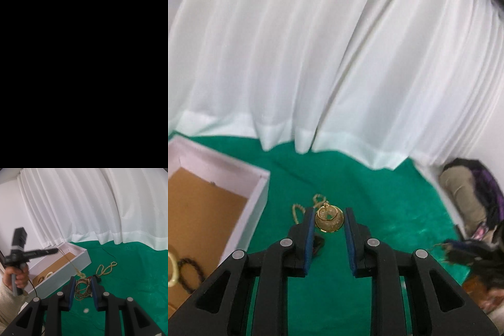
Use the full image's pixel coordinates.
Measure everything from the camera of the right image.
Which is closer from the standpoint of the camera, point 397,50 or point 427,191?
point 397,50

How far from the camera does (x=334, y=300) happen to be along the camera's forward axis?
0.237 meters

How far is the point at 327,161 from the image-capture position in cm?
58.2

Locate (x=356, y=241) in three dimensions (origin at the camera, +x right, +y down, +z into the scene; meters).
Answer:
(0.012, 0.040, 0.080)

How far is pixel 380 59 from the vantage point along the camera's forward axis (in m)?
0.432

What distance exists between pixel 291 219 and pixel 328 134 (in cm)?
33.9

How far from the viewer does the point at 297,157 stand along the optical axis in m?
0.538

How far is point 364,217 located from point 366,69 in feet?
1.539

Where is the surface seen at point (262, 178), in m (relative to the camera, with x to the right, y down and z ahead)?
(-0.145, 0.019, 0.294)

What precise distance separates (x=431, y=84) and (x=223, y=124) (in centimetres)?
80.6

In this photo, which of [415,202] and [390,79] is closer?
[390,79]

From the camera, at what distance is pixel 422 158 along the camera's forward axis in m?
0.923

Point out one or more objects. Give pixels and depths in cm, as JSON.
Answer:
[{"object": "gold round pendant", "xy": [330, 220], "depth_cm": 11.1}, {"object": "white box", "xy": [200, 160], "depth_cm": 28.3}]

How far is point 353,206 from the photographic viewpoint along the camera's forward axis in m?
0.462

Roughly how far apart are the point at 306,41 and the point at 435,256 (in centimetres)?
80.2

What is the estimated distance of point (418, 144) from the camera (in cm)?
83.0

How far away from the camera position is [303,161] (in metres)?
0.535
